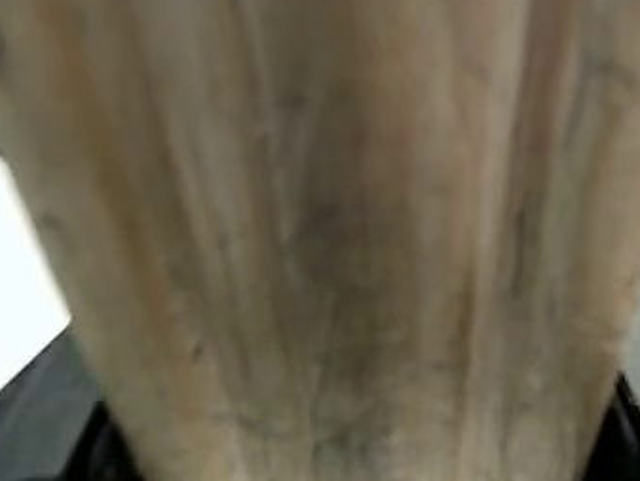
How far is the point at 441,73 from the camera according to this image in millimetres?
46

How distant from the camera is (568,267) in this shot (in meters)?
0.056

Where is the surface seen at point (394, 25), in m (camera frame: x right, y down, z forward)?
(0.006, -0.017, 0.044)

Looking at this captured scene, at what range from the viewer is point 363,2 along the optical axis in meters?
0.043

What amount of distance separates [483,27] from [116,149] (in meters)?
0.032

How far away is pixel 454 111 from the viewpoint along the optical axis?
48 millimetres

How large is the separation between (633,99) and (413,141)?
1.9 cm

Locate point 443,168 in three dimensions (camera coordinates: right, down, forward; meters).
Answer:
(0.011, -0.007, 0.051)

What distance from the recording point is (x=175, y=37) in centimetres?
4.5

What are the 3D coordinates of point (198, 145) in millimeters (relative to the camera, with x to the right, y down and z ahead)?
(-10, -8, 50)

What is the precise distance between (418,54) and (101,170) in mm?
29

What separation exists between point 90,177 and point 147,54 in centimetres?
1.3

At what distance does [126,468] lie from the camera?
67 mm

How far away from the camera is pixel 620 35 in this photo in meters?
0.051

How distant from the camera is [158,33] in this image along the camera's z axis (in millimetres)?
45

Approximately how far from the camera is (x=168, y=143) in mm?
50
